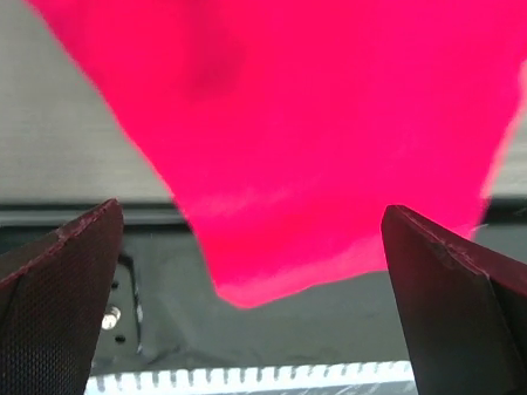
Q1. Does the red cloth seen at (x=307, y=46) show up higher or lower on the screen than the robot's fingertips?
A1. higher

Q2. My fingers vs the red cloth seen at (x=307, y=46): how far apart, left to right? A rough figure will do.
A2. 2 centimetres right

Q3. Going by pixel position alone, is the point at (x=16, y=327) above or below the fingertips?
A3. below

